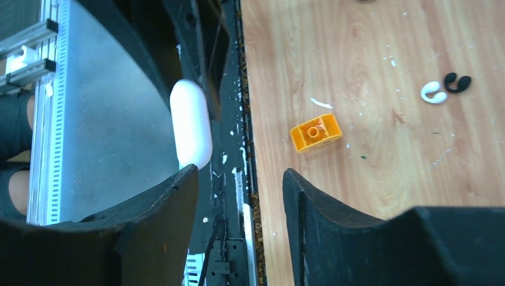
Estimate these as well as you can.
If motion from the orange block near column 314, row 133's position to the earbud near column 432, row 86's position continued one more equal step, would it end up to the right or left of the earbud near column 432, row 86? right
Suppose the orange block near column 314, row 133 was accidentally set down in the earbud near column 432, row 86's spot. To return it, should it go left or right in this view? left
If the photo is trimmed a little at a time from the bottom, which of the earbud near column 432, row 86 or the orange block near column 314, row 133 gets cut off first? the orange block
